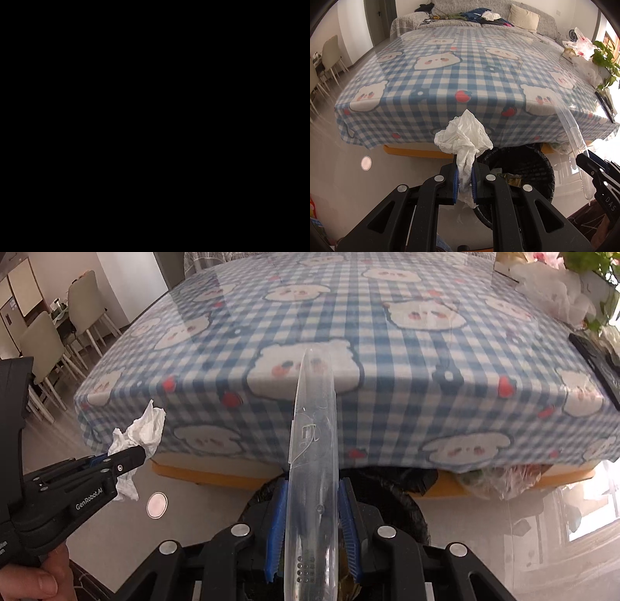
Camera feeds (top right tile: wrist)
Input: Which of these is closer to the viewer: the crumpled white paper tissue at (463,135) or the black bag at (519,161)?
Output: crumpled white paper tissue
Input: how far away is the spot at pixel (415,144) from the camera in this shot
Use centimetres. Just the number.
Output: 38.1
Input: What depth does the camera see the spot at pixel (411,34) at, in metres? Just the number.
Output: 0.423
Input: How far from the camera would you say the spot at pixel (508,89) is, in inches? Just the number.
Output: 7.2
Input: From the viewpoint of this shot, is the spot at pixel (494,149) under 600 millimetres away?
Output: Yep.
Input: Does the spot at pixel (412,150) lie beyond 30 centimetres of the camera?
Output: Yep.
